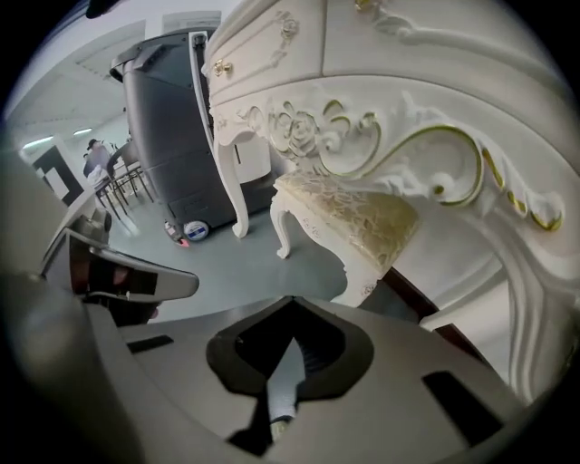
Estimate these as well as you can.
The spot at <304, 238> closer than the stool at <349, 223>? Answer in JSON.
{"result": false}
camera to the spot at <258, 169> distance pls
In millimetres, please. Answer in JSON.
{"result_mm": 750}
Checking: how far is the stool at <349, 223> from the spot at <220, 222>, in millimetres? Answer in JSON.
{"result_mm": 741}
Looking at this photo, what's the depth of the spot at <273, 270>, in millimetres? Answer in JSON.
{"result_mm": 627}
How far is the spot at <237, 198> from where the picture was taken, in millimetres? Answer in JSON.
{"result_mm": 573}
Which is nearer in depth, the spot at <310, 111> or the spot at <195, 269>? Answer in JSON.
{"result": "spot at <310, 111>"}
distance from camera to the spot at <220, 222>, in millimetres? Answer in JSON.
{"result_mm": 755}
